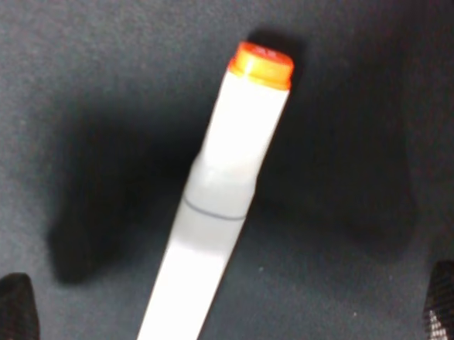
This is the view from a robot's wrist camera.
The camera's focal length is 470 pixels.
Say how far the tool tip is from the pen seen at (214,217).
[A] 32 mm
[B] 63 mm
-> [A]
